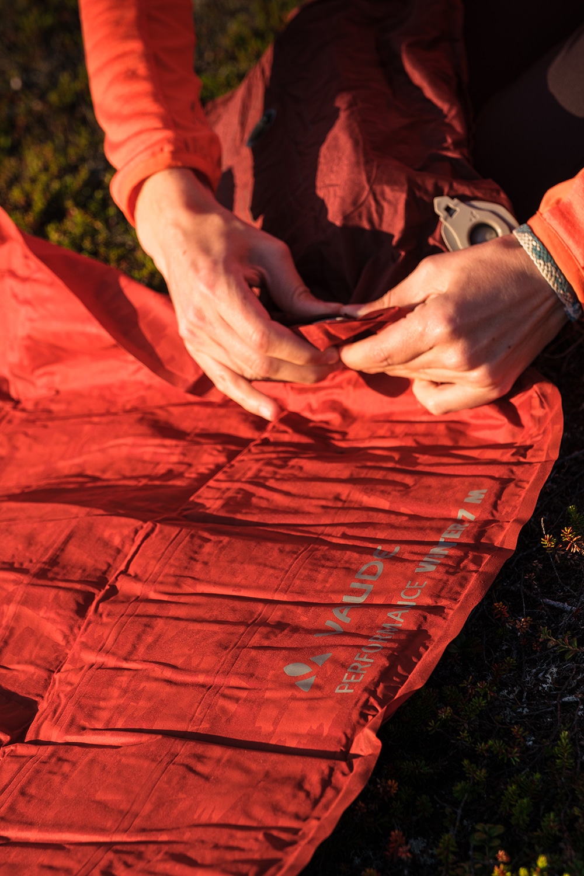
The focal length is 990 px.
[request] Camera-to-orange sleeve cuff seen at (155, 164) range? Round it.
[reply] 76 centimetres
